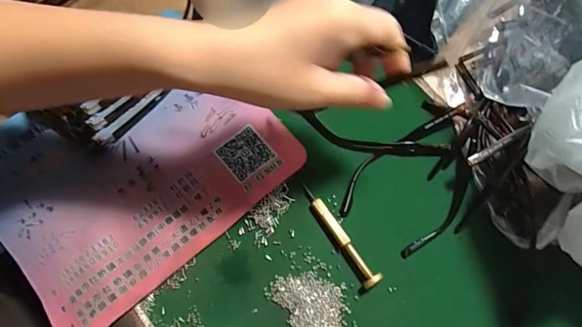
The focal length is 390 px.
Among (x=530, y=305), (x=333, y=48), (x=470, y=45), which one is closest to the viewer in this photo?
(x=333, y=48)

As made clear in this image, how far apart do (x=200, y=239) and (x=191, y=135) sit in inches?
3.47

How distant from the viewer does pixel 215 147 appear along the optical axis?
1.043 ft

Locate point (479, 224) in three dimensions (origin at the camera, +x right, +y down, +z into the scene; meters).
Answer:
(0.143, 0.047, 0.294)

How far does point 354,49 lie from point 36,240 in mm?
282

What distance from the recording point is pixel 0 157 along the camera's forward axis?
12.73 inches

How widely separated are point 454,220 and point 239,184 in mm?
169

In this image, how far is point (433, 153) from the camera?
311 millimetres

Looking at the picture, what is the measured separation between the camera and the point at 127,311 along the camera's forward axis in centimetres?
28.1

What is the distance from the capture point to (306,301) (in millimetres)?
282

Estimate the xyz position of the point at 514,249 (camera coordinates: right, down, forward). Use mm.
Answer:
(164, 64, 284)

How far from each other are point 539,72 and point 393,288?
18.2 centimetres

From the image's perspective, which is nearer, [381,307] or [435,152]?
[381,307]

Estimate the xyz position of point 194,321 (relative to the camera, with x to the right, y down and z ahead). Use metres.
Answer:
(-0.070, 0.116, 0.283)

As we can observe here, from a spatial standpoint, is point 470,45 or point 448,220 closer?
point 448,220

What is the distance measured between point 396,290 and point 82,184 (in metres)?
0.262

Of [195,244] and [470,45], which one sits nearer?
[195,244]

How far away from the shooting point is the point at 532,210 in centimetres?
29.1

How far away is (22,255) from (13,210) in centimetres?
3.7

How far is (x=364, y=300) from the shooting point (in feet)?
0.928

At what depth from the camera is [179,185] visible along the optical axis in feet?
1.023

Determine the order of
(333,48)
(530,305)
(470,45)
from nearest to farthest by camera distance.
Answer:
(333,48) → (530,305) → (470,45)

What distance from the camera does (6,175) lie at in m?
0.322
